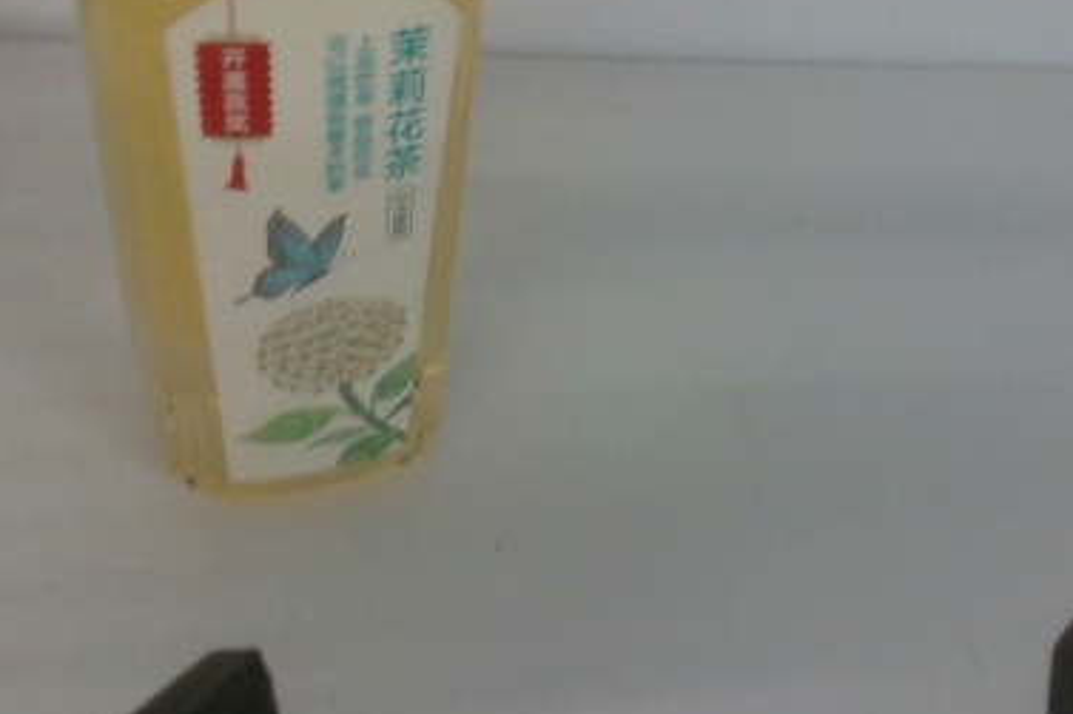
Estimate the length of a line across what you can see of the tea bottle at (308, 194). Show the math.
True size ~ 6.0 cm
Edges: (112, 194), (459, 194)
Apparent size = 459 - 112 = 347 px
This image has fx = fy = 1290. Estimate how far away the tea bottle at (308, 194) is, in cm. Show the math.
Distance from the camera = focal length * true size / apparent size = 1290 * 6.0 / 347 = 22.3 cm
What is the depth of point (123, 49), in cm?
19.9
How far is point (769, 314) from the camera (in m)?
0.363
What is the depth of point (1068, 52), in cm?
46.6
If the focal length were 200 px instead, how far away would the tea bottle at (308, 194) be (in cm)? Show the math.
Distance from the camera = focal length * true size / apparent size = 200 * 6.0 / 347 = 3.5 cm
